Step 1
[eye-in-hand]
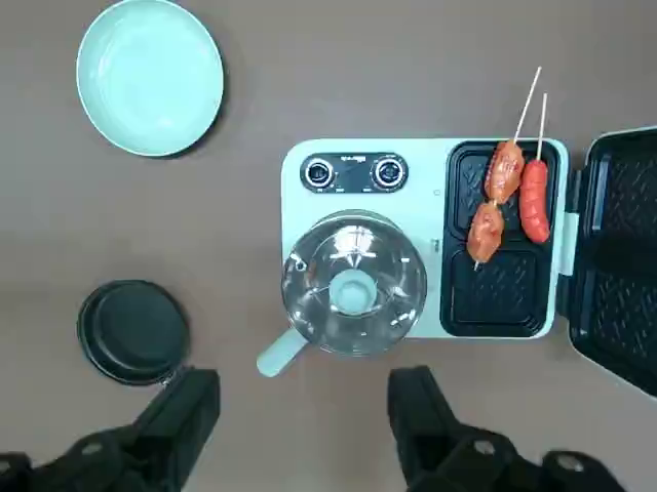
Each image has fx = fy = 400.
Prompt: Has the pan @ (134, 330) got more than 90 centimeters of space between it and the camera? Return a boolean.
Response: False

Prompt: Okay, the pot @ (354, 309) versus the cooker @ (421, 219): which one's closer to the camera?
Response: The pot.

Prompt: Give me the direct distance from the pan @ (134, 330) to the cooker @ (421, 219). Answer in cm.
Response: Approximately 45.3 centimeters.

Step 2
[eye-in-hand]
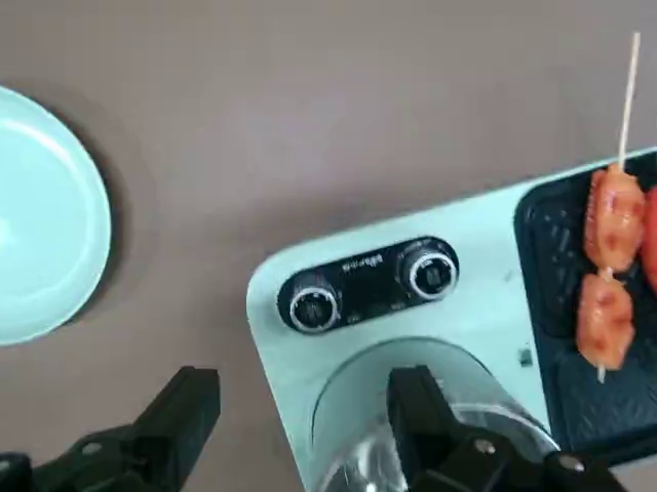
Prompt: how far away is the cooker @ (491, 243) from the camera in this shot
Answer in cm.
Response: Approximately 29.0 centimeters.

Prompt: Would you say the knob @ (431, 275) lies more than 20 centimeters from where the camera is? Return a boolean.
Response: True

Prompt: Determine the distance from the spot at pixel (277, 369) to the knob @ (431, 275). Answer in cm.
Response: Approximately 13.3 centimeters.

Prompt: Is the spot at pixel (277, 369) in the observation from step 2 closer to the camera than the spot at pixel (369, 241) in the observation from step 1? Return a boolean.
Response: True

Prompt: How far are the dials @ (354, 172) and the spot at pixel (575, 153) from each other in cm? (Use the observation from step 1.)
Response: Approximately 30.2 centimeters.

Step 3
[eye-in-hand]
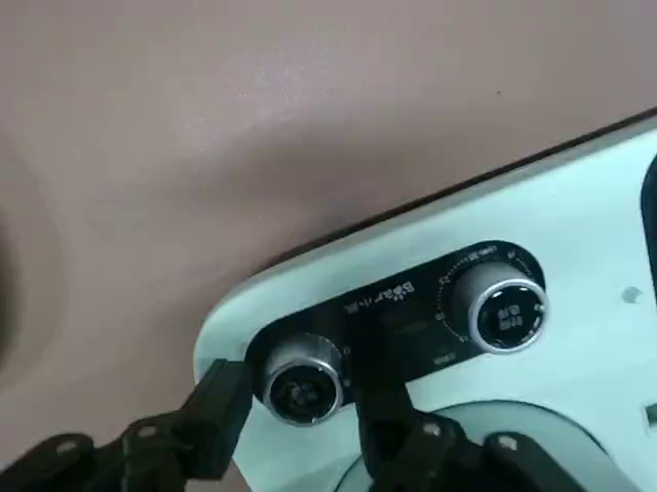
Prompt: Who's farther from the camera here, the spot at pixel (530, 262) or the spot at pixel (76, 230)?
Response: The spot at pixel (76, 230).

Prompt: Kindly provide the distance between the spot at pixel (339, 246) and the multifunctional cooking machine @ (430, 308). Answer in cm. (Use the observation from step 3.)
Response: Approximately 4.7 centimeters.

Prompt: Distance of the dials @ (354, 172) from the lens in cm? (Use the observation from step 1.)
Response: Approximately 49.6 centimeters.

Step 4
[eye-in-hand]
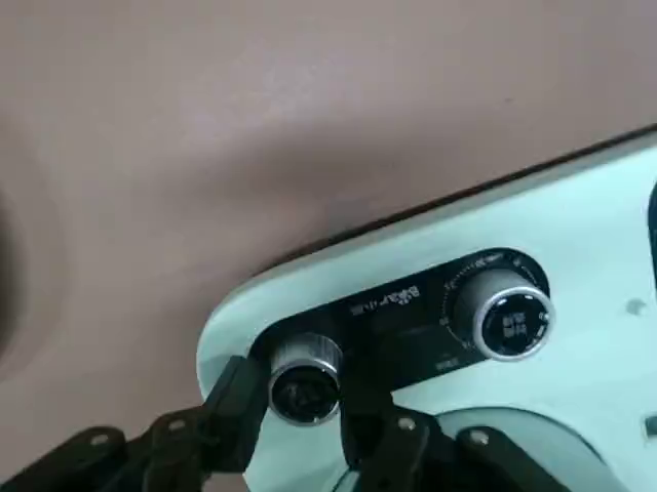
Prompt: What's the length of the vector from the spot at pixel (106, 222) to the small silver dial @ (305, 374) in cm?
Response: Approximately 13.6 centimeters.

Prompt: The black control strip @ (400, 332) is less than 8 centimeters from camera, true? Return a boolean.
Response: False

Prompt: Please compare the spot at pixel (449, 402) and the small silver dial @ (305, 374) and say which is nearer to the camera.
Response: The small silver dial @ (305, 374).

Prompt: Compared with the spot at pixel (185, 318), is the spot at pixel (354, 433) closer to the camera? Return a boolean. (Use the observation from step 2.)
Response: True

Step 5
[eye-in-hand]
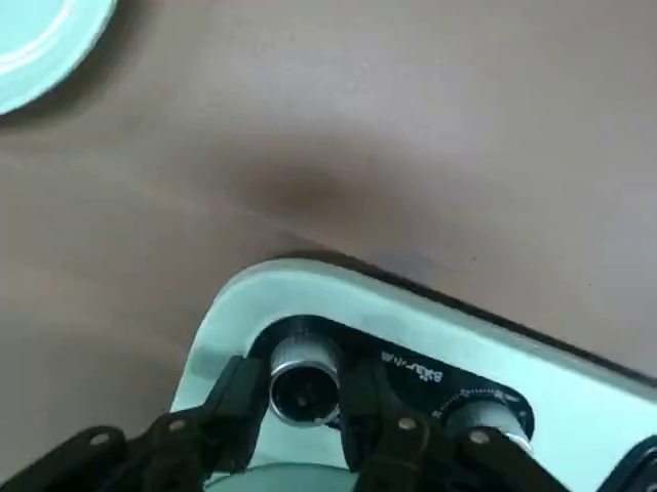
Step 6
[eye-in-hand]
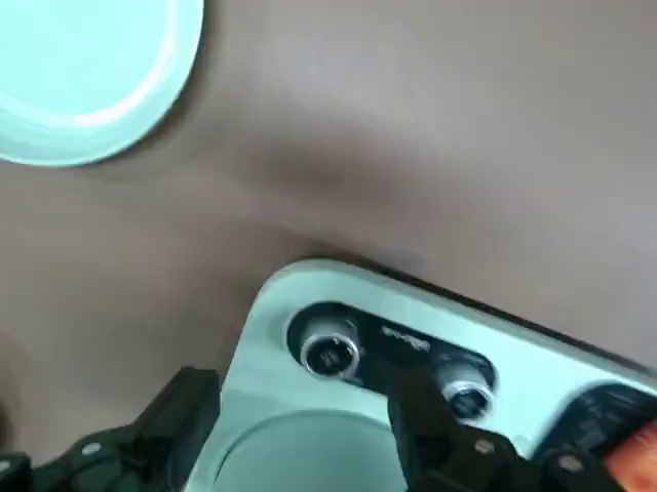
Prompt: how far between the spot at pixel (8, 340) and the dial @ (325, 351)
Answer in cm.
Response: Approximately 25.7 centimeters.

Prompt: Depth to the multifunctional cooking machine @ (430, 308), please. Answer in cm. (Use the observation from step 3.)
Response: Approximately 16.9 centimeters.

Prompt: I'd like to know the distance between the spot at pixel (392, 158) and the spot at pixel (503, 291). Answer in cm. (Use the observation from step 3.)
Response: Approximately 9.2 centimeters.

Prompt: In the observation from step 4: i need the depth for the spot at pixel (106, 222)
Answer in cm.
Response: Approximately 20.8 centimeters.

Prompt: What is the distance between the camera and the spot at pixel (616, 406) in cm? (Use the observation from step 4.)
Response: Approximately 18.8 centimeters.

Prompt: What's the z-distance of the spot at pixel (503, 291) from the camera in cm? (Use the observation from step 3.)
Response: Approximately 14.7 centimeters.

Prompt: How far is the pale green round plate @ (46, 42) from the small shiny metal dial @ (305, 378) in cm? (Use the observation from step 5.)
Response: Approximately 18.6 centimeters.

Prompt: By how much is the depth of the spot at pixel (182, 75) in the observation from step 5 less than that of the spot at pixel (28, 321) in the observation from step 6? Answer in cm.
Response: 10.5 centimeters.

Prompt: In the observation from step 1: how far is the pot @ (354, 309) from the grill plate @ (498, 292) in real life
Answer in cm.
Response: Approximately 22.7 centimeters.

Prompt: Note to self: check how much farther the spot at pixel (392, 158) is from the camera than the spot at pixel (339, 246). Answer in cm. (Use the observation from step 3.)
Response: Approximately 3.6 centimeters.

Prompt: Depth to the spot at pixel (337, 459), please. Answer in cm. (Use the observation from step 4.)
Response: Approximately 18.8 centimeters.

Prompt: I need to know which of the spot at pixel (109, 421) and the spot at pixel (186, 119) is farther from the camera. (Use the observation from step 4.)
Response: The spot at pixel (109, 421).

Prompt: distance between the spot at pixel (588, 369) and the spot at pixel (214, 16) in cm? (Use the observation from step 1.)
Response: Approximately 72.0 centimeters.

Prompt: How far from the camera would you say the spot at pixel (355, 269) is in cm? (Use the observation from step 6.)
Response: Approximately 24.0 centimeters.

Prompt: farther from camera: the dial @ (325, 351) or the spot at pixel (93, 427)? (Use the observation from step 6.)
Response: The spot at pixel (93, 427).

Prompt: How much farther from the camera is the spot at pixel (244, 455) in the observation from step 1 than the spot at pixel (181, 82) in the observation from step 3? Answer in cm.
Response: 43.8 centimeters.

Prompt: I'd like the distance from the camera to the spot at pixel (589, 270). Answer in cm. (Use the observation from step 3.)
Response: Approximately 16.8 centimeters.

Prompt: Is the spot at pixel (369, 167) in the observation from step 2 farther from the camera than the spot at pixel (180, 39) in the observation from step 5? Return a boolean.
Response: True

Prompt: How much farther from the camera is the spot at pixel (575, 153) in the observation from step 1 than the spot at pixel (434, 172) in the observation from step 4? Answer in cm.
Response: 31.9 centimeters.

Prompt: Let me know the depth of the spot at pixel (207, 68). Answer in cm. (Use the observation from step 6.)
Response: Approximately 24.3 centimeters.

